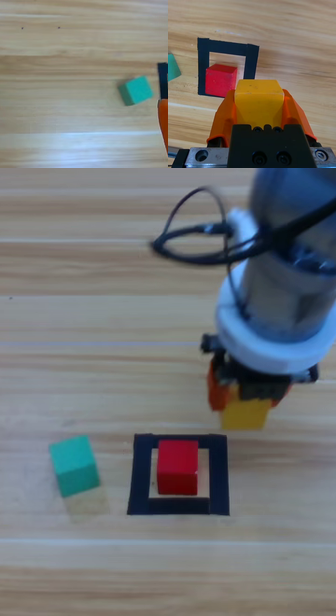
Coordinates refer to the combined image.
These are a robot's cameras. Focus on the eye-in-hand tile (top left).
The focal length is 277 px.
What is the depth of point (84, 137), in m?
0.491
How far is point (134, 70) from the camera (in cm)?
51.9
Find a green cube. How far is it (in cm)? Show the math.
Location: (136, 89)
Edge pixels: (121, 96), (150, 85)
Apparent span = √((150 − 121)² + (96 − 85)²) = 31 px
Actual span ≈ 5.4 cm
Distance from the camera = focal length × actual span ÷ apparent span = 277 × 5.4 ÷ 31 = 48.3 cm
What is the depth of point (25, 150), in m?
0.476
